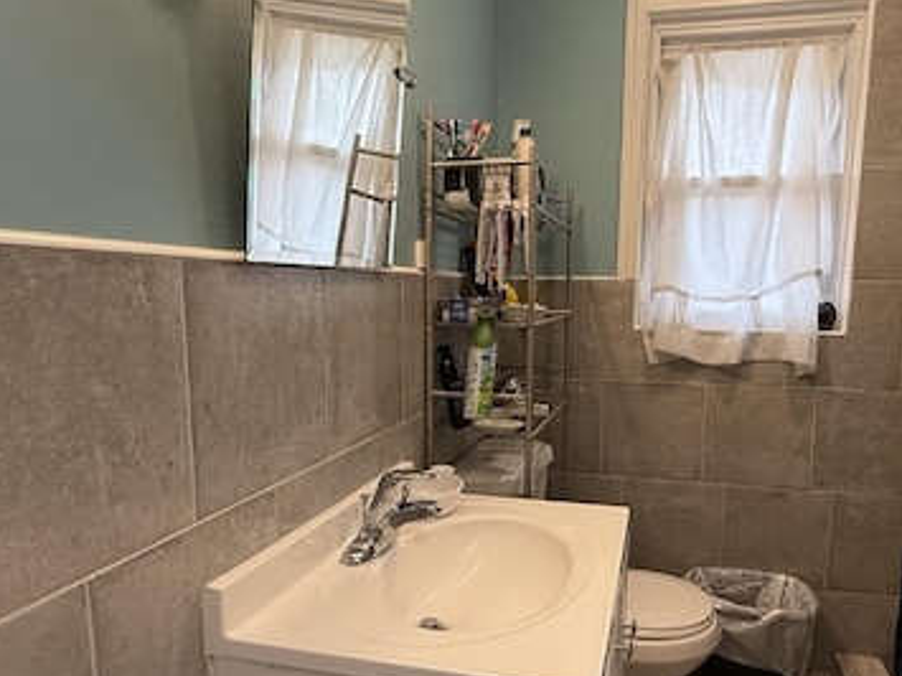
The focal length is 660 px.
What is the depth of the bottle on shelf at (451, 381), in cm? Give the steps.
Edge pixels: (439, 345), (462, 428)
Real size ≈ 21.7 cm
Size in the image = √((462 - 439)² + (428 - 345)²) = 86 px
Distance from the camera = focal length · real size / size in the image = 660 · 21.7 / 86 = 166.5 cm
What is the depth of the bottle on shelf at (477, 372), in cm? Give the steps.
Edge pixels: (486, 309), (477, 421)
Real size ≈ 26.7 cm
Size in the image = √((486 - 477)² + (421 - 309)²) = 112 px
Distance from the camera = focal length · real size / size in the image = 660 · 26.7 / 112 = 157.3 cm
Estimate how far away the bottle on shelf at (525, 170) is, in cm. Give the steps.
Edge pixels: (524, 119), (526, 209)
Real size ≈ 21.4 cm
Size in the image = √((526 - 524)² + (209 - 119)²) = 90 px
Distance from the camera = focal length · real size / size in the image = 660 · 21.4 / 90 = 156.9 cm
